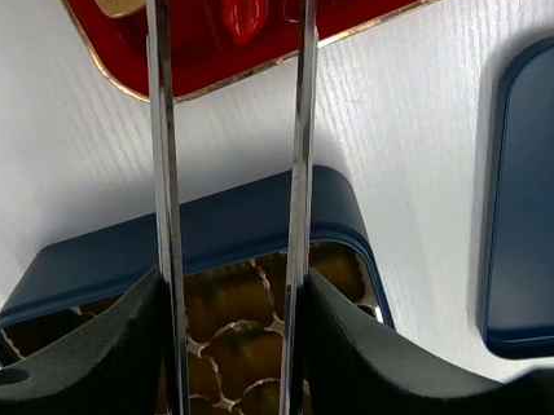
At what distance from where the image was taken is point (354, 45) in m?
0.22

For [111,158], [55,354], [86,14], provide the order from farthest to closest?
[111,158] → [86,14] → [55,354]

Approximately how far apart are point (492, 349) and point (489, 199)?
0.330ft

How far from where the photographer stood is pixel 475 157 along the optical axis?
0.25 metres

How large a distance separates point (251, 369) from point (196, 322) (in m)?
0.04

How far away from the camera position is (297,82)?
22.7 centimetres

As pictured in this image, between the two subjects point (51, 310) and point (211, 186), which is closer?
point (51, 310)

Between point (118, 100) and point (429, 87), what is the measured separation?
0.459 ft

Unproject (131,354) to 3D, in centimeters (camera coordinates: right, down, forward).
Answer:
(-2.5, 2.5, 8.4)

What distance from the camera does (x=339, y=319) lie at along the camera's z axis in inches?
3.92

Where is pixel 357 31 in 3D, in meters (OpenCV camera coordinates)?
(0.031, -0.068, 0.198)

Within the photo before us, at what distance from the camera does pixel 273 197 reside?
0.23 m

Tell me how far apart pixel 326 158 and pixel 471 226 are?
87 mm

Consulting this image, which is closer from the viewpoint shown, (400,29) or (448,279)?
(400,29)

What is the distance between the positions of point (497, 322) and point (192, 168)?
7.83 inches

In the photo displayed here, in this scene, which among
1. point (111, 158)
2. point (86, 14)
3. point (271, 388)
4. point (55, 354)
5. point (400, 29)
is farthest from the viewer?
point (271, 388)

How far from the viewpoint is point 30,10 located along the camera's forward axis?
20.8 centimetres

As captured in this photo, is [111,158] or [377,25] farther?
[111,158]

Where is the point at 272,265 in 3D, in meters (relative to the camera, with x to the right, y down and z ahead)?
(-0.002, 0.026, 0.226)

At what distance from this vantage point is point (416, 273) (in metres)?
0.28

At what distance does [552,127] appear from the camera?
240 mm

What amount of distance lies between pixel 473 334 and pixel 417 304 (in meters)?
0.04

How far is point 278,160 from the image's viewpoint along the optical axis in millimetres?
247
